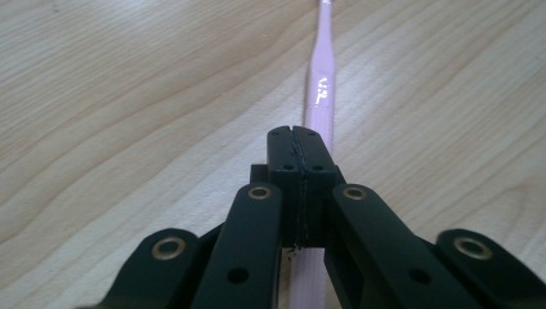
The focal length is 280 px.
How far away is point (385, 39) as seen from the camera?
0.148m

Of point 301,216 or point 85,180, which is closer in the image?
point 301,216

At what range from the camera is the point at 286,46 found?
144mm

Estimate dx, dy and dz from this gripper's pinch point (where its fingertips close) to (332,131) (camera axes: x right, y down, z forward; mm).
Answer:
(17, -12, 16)

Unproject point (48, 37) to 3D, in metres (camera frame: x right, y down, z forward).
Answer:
(-0.114, -0.059, 0.141)

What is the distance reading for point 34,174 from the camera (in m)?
0.117

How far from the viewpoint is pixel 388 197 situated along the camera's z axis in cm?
11.9

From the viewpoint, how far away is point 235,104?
13.1 centimetres

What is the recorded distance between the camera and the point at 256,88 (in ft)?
0.441

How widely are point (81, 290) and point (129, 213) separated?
0.031 metres

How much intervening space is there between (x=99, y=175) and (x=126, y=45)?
0.068 metres

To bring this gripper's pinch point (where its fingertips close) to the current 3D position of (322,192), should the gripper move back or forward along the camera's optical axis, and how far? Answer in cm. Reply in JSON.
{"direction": "back", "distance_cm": 3.1}

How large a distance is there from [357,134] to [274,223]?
0.258ft

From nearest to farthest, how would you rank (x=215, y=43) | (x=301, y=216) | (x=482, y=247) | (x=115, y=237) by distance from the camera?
(x=482, y=247) → (x=301, y=216) → (x=115, y=237) → (x=215, y=43)

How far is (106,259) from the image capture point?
0.350 feet

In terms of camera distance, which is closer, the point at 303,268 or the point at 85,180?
the point at 303,268

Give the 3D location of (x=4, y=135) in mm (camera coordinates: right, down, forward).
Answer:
(-118, -8, 122)

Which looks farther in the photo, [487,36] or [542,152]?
[487,36]

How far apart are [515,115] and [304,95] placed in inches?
4.05

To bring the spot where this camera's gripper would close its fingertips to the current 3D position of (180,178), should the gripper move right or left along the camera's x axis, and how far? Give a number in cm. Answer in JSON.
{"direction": "left", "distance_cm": 4.9}

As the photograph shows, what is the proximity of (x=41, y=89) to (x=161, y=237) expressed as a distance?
0.390ft

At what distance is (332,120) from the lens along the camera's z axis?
130mm

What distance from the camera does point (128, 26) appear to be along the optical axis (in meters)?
0.145

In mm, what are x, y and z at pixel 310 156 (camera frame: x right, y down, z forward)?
(12, 1, 88)

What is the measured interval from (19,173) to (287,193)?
0.117 meters

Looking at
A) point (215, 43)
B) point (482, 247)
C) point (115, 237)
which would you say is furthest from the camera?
point (215, 43)

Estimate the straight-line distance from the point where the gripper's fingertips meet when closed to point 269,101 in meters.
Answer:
0.036
